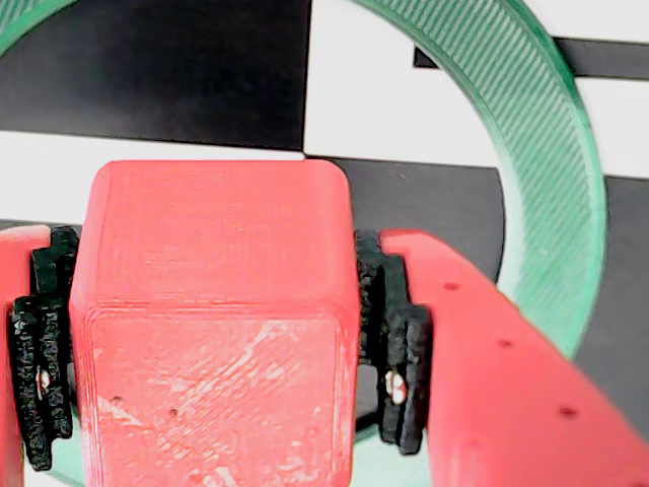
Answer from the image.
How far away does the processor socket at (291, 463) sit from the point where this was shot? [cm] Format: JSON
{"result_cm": null}
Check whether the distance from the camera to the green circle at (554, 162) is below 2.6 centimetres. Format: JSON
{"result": false}
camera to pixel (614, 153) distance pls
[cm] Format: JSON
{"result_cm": 6.1}
